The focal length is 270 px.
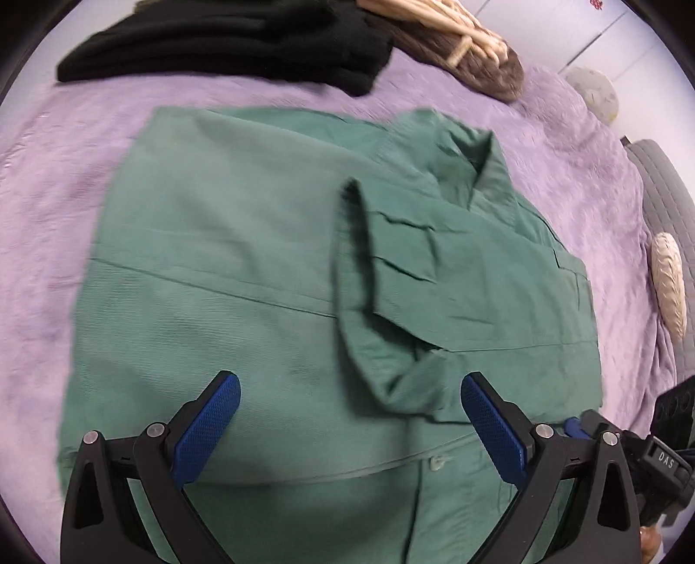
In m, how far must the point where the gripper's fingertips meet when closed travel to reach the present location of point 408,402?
0.04

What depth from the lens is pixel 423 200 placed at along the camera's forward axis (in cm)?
18.1

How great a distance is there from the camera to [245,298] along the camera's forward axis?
12.0cm

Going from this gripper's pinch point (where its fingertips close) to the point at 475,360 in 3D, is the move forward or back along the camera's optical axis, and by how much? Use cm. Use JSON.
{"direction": "forward", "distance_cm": 3.8}

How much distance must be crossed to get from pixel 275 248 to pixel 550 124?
798 mm

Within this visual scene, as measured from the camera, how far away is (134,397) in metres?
0.09

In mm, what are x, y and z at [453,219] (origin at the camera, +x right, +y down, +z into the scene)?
(82, -60, 193)

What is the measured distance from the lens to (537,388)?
0.619 feet

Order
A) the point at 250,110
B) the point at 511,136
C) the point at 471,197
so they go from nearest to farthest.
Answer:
1. the point at 250,110
2. the point at 471,197
3. the point at 511,136

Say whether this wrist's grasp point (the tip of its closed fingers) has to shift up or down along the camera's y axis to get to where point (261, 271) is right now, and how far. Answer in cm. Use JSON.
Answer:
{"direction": "up", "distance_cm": 4.7}

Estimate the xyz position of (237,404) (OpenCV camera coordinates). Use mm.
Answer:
(-47, 46, 101)

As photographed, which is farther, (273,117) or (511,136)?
(511,136)

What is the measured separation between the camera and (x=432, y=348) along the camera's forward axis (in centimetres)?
15.6

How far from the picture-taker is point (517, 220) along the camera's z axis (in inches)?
9.36

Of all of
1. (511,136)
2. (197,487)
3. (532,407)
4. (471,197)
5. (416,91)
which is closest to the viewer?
(197,487)

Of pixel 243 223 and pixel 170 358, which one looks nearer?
pixel 170 358

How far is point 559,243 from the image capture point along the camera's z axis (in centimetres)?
27.5

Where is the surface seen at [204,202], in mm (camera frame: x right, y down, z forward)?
(-75, -49, 120)

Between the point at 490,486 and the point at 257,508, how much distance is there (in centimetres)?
16.5

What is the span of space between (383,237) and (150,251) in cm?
13.1

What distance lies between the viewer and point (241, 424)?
0.10m

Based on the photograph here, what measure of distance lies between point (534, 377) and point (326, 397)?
18.9cm

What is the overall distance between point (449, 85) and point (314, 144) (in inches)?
14.41

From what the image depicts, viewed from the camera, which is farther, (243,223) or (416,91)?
(416,91)

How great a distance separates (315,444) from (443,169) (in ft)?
0.74

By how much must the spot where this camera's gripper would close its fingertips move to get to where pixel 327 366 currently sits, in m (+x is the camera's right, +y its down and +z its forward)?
(-0.010, 0.000, -0.001)

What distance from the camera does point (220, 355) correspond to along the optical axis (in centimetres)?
10.9
